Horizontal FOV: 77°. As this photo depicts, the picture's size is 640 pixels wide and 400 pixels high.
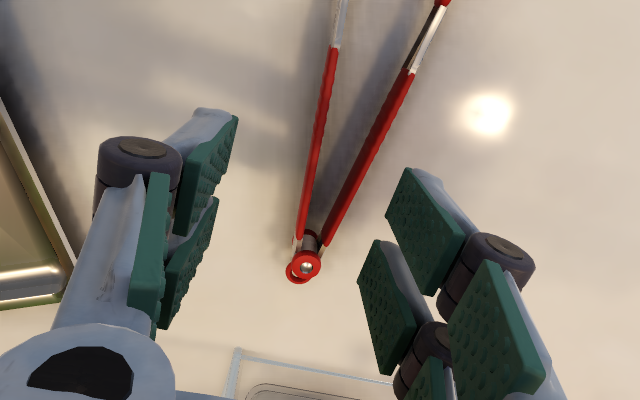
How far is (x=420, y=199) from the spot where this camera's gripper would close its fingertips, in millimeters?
38

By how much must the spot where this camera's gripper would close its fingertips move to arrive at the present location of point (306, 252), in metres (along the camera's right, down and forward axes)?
(-0.002, 0.019, 0.083)

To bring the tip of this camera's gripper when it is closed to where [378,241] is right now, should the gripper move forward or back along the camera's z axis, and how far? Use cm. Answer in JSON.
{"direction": "forward", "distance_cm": 2.0}

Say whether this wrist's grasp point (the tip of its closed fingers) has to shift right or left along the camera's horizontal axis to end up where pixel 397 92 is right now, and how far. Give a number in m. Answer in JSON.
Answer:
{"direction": "right", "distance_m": 0.041}

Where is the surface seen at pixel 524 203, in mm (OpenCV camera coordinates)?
(121, 2, 237)

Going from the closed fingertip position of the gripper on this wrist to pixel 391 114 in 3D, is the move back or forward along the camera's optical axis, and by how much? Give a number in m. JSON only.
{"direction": "forward", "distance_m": 0.057}

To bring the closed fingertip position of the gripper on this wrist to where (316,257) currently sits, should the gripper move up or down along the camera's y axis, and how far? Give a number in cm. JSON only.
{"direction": "down", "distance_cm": 2.1}

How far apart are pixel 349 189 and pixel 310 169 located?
2.3 centimetres

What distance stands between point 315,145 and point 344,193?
0.03 m

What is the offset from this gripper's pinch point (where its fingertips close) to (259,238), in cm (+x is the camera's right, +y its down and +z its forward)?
(-3.1, 1.4, 11.0)

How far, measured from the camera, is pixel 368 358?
283mm

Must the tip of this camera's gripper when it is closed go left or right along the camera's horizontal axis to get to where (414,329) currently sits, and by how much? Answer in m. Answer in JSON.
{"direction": "right", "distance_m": 0.031}

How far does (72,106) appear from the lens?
201 millimetres

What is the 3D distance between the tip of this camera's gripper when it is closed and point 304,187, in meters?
0.07

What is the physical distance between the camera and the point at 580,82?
20.8 centimetres

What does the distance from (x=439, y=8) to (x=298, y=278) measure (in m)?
0.16

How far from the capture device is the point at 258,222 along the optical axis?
23.4 cm

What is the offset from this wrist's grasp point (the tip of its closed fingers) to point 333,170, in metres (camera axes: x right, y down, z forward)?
(0.013, -0.026, 0.094)

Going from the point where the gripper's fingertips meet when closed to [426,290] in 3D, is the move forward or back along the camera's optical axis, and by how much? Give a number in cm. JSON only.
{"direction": "back", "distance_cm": 2.5}

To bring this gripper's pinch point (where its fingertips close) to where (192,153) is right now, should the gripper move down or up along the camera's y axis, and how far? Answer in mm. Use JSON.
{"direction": "up", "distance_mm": 20}
